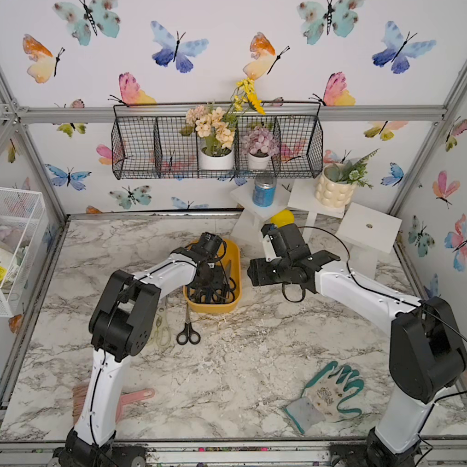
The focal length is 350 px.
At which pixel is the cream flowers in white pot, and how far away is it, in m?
(215, 130), 0.822 m
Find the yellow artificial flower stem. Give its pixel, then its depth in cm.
(246, 93), 83.3 cm
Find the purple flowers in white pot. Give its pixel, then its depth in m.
(259, 144), 0.896 m
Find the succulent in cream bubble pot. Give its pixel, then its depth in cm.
(337, 183), 87.5 cm
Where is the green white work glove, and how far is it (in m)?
(321, 399), 0.828 m
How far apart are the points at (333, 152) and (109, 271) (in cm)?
79.7
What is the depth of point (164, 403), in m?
0.843
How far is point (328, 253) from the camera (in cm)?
68.7
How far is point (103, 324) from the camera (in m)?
0.592
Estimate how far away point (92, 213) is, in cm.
127.4
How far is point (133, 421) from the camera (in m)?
0.818
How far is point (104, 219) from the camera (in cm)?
125.9
